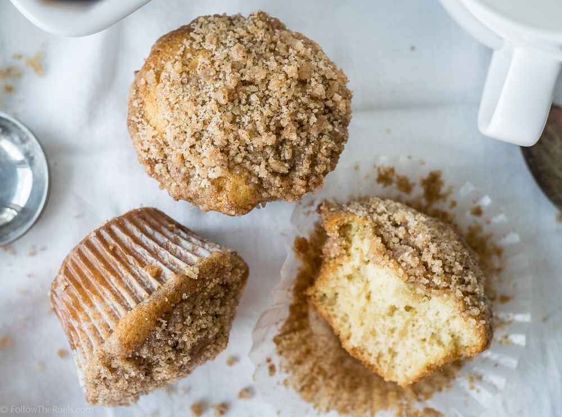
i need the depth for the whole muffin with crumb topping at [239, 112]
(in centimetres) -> 22.2 centimetres.
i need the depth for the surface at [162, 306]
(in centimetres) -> 22.7 centimetres.
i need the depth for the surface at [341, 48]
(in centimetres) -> 28.7 centimetres.
